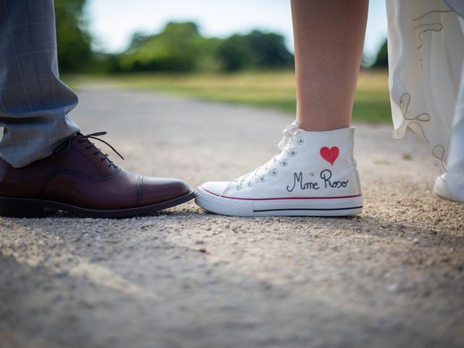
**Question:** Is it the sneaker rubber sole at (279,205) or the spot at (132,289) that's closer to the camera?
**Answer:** the spot at (132,289)

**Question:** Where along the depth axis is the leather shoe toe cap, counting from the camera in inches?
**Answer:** ~41.0 inches

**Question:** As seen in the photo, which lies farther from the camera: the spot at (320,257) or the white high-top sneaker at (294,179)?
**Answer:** the white high-top sneaker at (294,179)

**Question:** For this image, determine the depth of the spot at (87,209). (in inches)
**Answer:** ~40.6 inches

